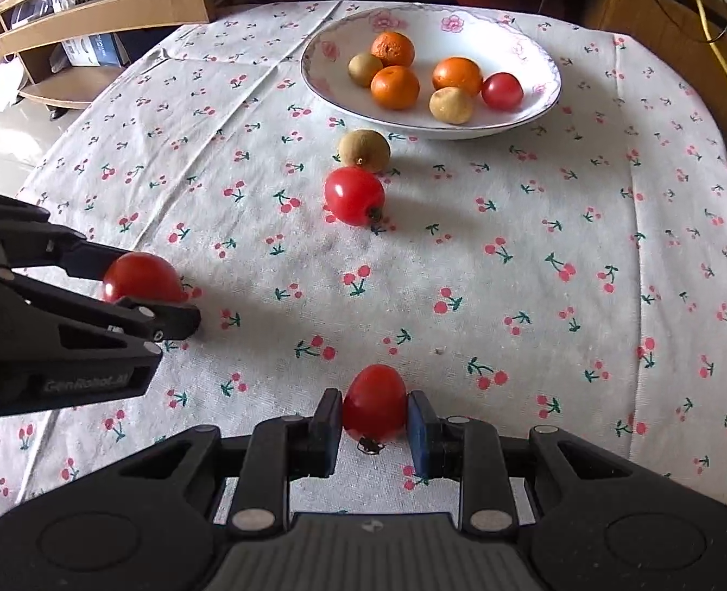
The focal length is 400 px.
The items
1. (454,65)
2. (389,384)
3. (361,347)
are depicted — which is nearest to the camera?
(389,384)

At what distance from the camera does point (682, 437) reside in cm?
15.1

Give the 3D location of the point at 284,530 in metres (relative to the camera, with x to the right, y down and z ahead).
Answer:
(-0.013, 0.038, 0.057)

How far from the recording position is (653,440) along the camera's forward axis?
153 mm

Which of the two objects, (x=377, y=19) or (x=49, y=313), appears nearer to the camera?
(x=49, y=313)

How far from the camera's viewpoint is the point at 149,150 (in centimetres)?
26.3

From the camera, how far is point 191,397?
0.182 metres

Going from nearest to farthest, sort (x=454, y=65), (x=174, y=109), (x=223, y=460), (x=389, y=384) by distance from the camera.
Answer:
(x=223, y=460), (x=389, y=384), (x=454, y=65), (x=174, y=109)

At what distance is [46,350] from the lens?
0.277 ft

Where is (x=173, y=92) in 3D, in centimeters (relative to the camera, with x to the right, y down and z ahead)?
(-16.9, -18.1, 29.8)

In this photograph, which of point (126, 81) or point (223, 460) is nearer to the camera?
point (223, 460)

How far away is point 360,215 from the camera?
0.674ft

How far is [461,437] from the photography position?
0.097 meters

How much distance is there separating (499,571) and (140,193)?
286 millimetres

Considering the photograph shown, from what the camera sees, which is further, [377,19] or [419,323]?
[377,19]

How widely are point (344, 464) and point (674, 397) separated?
0.173 meters

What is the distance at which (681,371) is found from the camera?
6.55 inches

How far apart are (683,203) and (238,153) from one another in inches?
12.49

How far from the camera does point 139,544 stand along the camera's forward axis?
0.045m

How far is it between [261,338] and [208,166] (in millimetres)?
134

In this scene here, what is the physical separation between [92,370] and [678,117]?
0.435m

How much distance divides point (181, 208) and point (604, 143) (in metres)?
0.298

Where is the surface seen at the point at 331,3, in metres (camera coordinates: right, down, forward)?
(-0.037, -0.318, 0.356)
